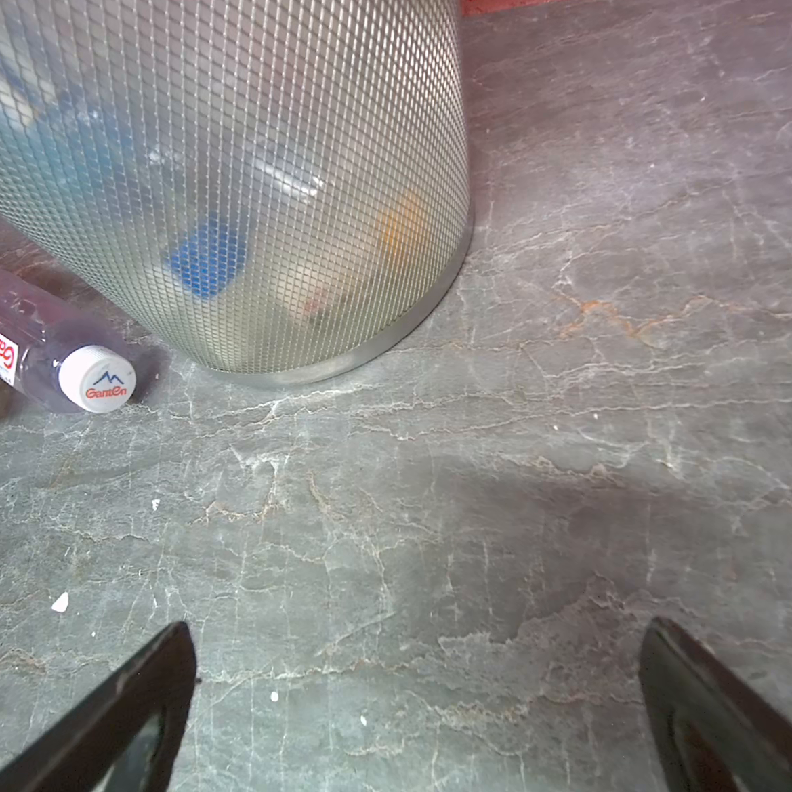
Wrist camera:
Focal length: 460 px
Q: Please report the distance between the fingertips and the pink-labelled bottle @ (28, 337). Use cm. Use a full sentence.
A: The gap between the jaw tips and the pink-labelled bottle @ (28, 337) is about 26.7 cm.
